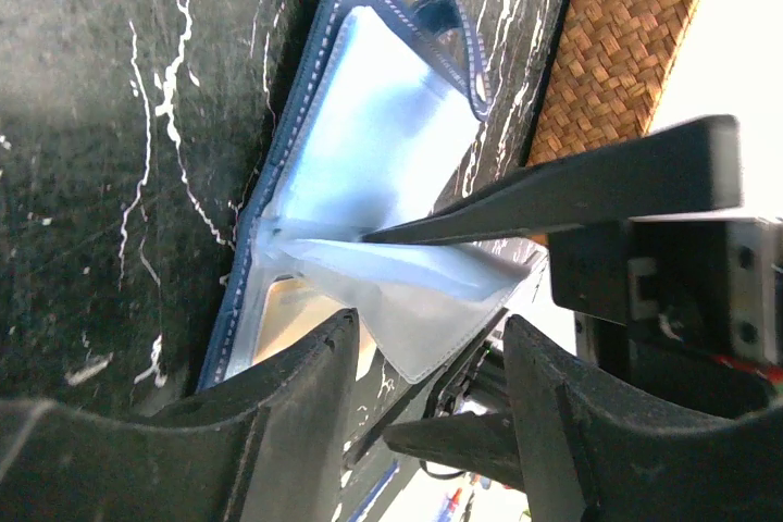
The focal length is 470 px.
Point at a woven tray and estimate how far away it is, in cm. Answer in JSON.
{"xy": [622, 35], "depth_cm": 31.4}
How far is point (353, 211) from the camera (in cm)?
17.1
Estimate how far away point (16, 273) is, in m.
0.084
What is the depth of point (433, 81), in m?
0.183
